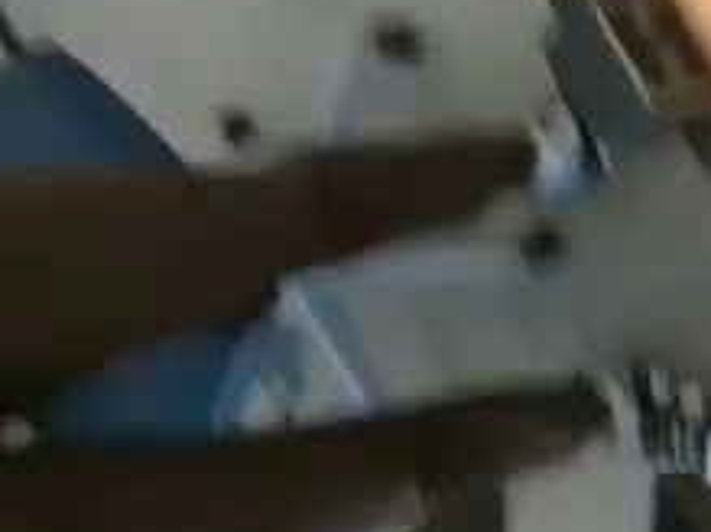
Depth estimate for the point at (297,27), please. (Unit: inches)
62.2 inches.
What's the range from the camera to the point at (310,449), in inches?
32.1 inches.
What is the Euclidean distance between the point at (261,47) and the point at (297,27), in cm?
9.2 centimeters.
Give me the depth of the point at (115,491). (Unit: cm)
69.4 centimeters.
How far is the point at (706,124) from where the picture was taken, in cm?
32.2 centimeters.
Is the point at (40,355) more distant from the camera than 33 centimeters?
Yes.
